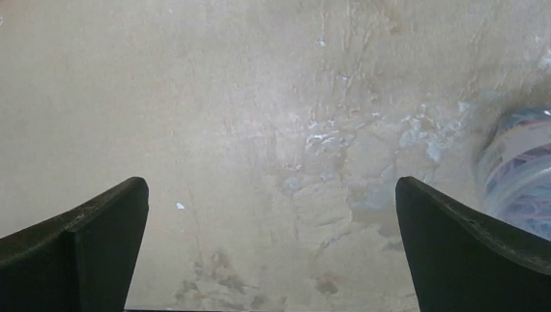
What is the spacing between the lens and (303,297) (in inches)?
11.18

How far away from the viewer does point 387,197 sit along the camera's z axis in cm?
22.5

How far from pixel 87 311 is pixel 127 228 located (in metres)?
0.030

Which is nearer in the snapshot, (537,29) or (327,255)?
(537,29)

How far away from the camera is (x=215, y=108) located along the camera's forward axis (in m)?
0.229

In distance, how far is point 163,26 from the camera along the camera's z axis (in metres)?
0.213

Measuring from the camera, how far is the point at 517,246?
3.34 inches

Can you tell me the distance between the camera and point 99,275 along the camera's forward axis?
4.30 inches

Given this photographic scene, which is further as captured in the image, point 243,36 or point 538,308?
point 243,36

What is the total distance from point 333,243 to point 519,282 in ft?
0.589

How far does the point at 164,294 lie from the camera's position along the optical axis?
0.329 m

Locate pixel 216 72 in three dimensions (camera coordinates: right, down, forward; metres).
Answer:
(-0.031, -0.043, 0.217)

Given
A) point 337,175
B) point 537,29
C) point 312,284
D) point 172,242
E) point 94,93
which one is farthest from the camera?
point 172,242

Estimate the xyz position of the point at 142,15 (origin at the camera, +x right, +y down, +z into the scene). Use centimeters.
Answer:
(-6.9, -7.2, 21.3)

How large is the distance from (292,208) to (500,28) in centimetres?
14.1

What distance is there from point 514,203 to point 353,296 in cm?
13.0

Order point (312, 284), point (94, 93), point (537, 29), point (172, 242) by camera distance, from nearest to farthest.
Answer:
point (537, 29) < point (94, 93) < point (312, 284) < point (172, 242)

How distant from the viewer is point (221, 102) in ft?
0.741

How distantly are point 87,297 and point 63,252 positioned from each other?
0.059 ft

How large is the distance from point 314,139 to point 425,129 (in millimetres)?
55

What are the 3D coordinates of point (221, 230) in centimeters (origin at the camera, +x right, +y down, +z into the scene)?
(-3.5, 4.8, 27.5)

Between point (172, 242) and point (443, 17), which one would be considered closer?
point (443, 17)

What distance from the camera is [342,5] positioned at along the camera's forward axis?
18.2 cm
